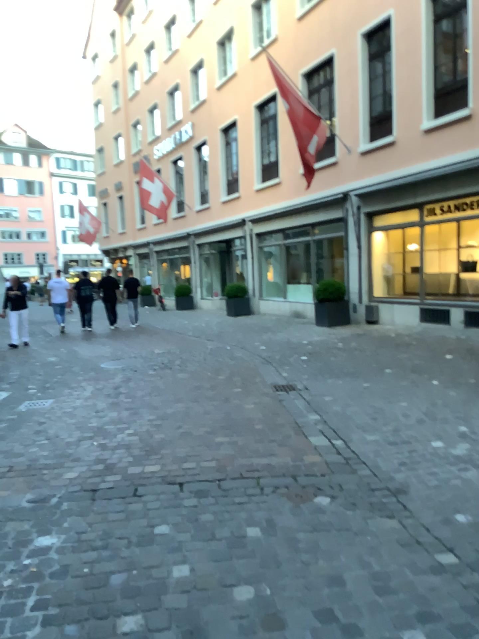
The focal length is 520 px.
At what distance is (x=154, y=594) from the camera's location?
216 cm

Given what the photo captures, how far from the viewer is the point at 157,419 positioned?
15.8 ft

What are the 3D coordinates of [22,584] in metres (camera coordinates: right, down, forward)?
(-0.94, 1.18, 2.27)

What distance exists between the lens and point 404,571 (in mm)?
2309

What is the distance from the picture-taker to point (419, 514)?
2842 millimetres

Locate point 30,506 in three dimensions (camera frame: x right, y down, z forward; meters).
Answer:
(-1.24, 1.16, 3.12)

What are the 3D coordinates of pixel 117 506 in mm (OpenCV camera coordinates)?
(-698, 1117, 3012)

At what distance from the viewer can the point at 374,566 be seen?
2348 millimetres

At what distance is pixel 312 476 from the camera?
134 inches

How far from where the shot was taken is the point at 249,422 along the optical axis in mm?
4633

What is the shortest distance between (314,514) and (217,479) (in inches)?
29.7

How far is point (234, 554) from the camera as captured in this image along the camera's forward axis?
2.45 metres

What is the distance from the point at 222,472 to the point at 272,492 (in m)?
0.46

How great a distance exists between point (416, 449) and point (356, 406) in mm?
1083

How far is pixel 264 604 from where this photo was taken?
209cm
